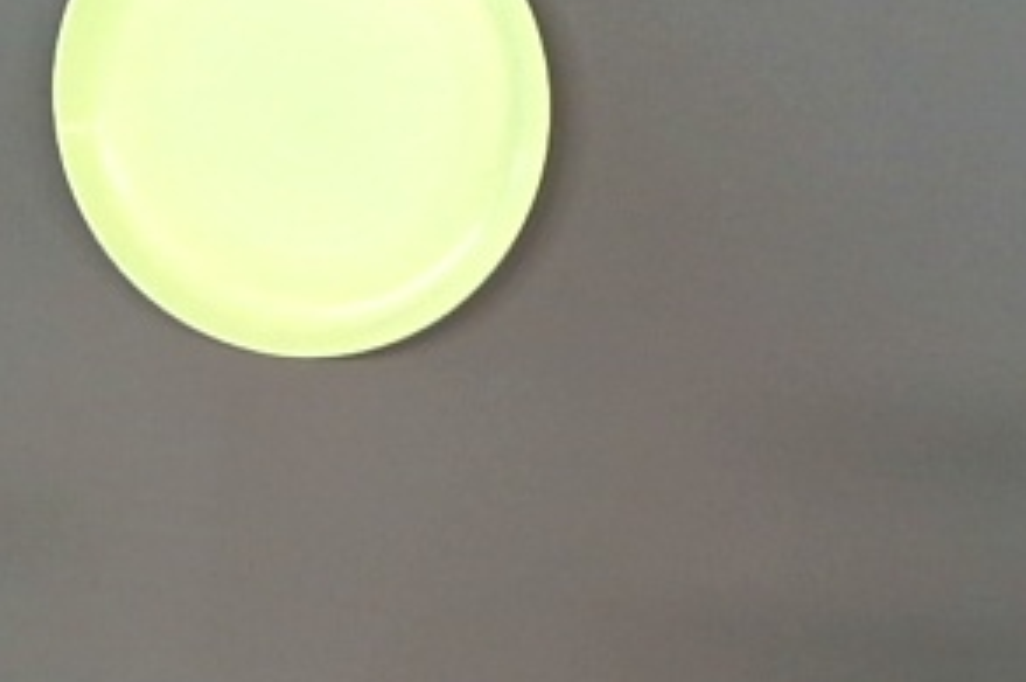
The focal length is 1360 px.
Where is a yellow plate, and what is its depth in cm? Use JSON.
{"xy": [295, 68], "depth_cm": 50.8}
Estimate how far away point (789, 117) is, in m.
0.507
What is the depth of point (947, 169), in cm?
50.9
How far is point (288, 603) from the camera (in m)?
0.581
